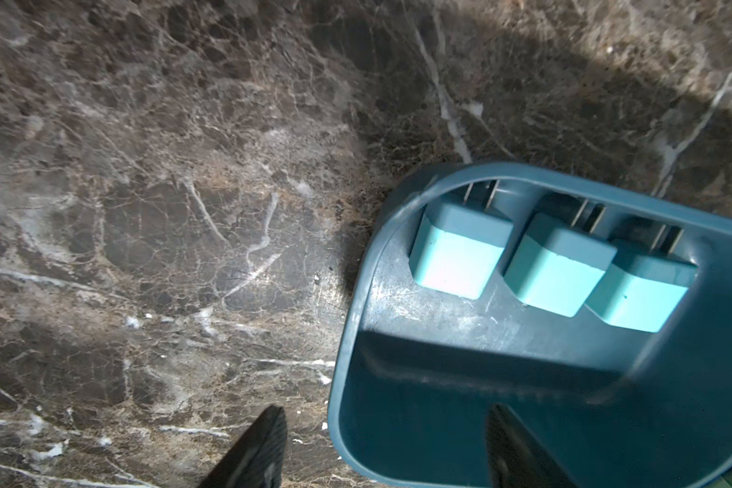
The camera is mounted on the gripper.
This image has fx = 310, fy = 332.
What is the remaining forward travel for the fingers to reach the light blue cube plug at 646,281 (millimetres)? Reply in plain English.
Ignoring sideways offset, the light blue cube plug at 646,281 is ahead of the fingertips along the gripper's pointing direction by 79 mm.
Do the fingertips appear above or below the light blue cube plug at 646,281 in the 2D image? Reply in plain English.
The fingertips appear below the light blue cube plug at 646,281 in the 2D image.
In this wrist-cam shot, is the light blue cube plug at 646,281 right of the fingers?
yep
